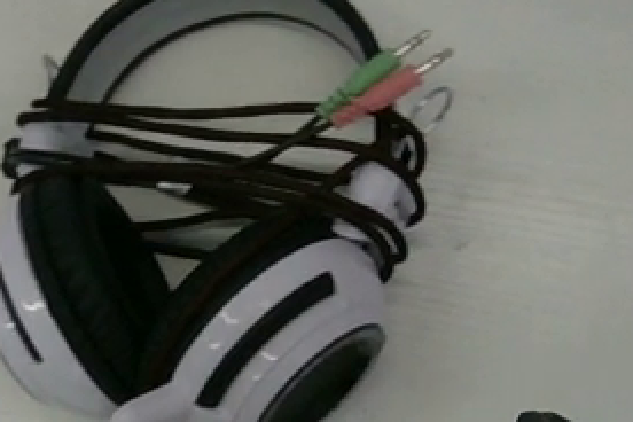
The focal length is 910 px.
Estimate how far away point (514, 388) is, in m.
0.37
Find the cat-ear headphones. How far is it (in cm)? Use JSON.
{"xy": [237, 358], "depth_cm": 29.6}
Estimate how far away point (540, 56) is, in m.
0.39
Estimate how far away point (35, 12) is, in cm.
42.2
